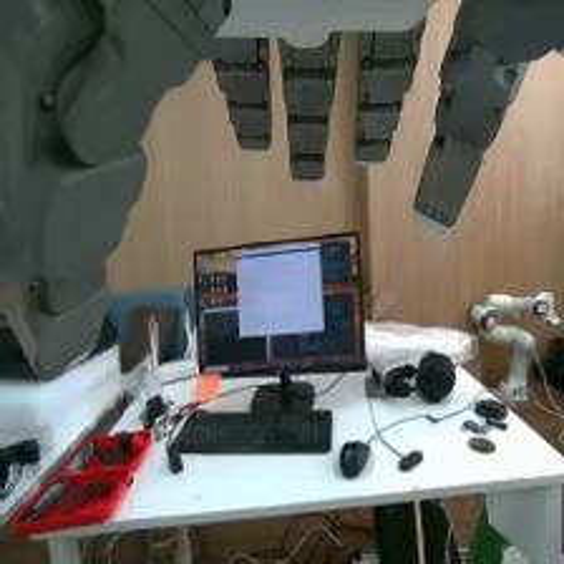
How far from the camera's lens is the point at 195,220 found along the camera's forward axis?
106.65 inches

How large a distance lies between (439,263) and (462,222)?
28.5 cm

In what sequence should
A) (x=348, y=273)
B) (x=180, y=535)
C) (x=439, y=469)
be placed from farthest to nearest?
(x=180, y=535)
(x=348, y=273)
(x=439, y=469)

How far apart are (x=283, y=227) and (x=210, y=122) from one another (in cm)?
83.0

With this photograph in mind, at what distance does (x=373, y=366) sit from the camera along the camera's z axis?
113.4cm

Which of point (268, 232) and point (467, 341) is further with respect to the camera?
point (268, 232)

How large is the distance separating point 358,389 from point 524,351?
6.258 ft

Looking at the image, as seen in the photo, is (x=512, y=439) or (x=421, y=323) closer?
(x=512, y=439)

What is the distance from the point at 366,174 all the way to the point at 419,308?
85.8 centimetres

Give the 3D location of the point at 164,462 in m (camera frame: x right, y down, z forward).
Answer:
(-0.318, 0.360, 0.904)

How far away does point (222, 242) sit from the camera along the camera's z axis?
8.953ft

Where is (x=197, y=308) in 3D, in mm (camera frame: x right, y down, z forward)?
(-287, 68, 1126)

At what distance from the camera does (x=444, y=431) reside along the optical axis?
0.891 metres

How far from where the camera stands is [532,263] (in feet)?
8.702

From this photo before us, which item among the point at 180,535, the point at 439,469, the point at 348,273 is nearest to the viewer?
the point at 439,469

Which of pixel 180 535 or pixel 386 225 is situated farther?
pixel 386 225

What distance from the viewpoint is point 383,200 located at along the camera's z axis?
2.522m

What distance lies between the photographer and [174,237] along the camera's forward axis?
271.6 centimetres

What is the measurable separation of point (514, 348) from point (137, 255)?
2861 millimetres

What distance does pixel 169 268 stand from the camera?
8.973ft

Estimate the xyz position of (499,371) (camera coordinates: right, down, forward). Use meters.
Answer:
(1.687, 0.537, 2.696)

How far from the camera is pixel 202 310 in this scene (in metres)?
1.123

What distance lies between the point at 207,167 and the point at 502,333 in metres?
2.336
